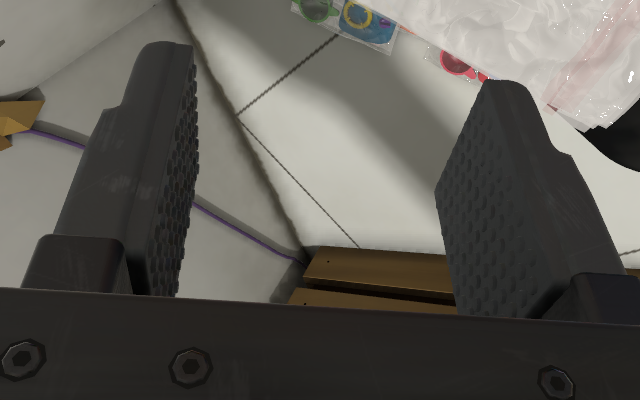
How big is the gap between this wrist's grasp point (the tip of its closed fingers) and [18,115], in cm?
46.2

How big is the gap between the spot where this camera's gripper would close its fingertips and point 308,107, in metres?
0.57

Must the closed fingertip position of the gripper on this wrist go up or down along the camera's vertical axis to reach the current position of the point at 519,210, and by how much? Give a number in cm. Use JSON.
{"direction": "down", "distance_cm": 1.9}

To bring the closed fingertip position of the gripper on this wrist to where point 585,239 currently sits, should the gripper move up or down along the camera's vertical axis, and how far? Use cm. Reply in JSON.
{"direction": "down", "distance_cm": 2.4}

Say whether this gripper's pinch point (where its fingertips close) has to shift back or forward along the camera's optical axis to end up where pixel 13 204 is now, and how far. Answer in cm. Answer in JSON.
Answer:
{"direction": "forward", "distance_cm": 37.3}

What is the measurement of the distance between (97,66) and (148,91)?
0.54 metres

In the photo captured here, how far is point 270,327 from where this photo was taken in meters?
0.07

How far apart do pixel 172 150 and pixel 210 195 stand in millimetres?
632

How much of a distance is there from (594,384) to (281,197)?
2.520ft

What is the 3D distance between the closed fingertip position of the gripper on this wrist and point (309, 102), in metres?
0.57

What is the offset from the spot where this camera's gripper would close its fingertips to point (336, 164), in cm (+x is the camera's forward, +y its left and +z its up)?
(60.8, -2.0, 3.0)

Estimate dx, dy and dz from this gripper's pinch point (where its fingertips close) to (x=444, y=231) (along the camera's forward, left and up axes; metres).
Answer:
(0.005, -0.028, -0.025)

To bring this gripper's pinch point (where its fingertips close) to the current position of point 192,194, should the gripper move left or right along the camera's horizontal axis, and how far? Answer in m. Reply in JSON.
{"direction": "left", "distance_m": 0.032}

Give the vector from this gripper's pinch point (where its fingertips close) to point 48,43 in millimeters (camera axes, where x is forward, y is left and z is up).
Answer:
(361, 243, 122)

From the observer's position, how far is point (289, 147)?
2.473 ft

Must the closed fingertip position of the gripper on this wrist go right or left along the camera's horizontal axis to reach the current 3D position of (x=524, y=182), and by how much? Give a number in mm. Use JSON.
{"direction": "right", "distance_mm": 34}

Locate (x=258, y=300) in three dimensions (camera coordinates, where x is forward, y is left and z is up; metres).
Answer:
(0.795, 0.088, -0.144)

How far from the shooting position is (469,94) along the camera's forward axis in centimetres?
59.1

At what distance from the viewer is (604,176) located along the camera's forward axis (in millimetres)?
589

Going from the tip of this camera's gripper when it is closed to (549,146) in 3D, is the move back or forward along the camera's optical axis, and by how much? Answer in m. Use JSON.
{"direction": "back", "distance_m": 0.024}
